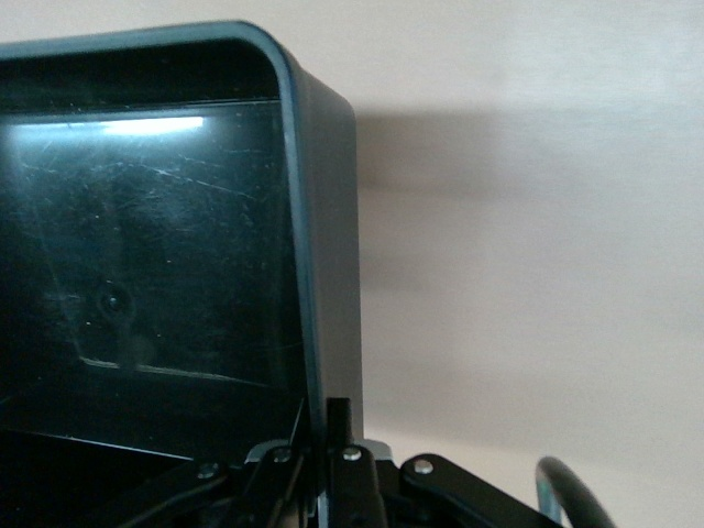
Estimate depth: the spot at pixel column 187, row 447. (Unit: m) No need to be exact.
0.27 m

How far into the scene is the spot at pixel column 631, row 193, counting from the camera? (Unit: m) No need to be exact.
0.26 m

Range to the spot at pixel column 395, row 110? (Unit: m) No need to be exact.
0.29 m

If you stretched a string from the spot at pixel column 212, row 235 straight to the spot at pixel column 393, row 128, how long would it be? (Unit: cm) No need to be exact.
14 cm

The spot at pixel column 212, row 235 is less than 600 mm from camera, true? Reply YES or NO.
YES

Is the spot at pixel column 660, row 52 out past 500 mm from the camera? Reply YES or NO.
NO

